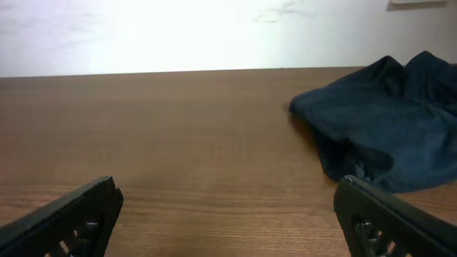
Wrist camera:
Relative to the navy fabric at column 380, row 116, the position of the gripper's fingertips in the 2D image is lower.
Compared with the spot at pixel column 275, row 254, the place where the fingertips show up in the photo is higher.
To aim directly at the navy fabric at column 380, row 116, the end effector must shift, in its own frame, down.
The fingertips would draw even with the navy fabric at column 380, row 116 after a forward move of 21cm.
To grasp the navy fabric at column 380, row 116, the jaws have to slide right.
